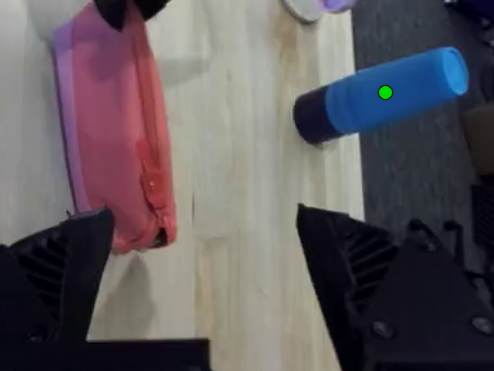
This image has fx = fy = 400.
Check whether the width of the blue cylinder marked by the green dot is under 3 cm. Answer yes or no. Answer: no
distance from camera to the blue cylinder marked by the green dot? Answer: 45.4 cm, roughly.
